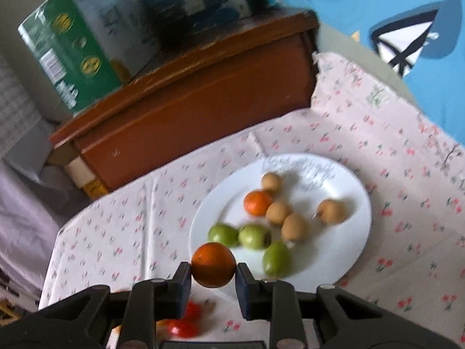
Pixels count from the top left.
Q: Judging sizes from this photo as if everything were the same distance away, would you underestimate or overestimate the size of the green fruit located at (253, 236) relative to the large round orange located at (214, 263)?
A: Underestimate
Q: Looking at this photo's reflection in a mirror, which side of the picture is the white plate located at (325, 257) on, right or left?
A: Left
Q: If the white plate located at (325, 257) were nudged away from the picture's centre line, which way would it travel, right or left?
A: Right
